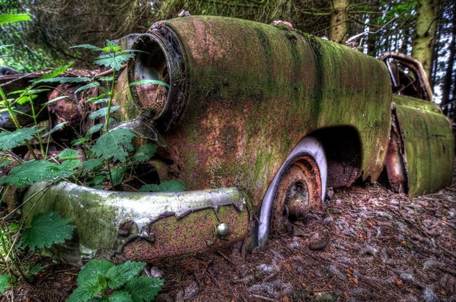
the front bumper depth	825 millimetres.
